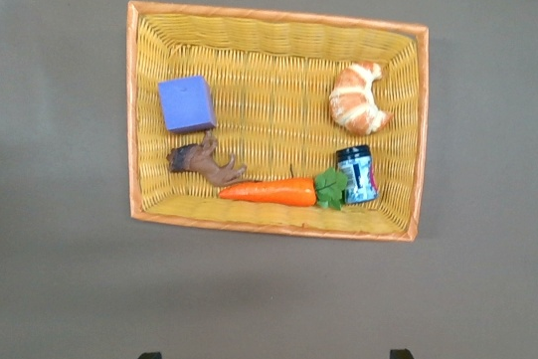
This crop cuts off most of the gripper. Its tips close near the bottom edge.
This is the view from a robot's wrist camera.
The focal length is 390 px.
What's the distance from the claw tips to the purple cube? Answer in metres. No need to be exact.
0.43
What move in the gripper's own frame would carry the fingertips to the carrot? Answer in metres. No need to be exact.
0.00 to the right / 0.05 up / 0.40 forward
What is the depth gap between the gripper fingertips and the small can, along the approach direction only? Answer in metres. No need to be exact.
0.38
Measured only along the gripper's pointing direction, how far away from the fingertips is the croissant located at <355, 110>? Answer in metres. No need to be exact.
0.38
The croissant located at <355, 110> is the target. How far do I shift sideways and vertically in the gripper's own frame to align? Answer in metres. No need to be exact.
0.09 to the right / 0.16 up
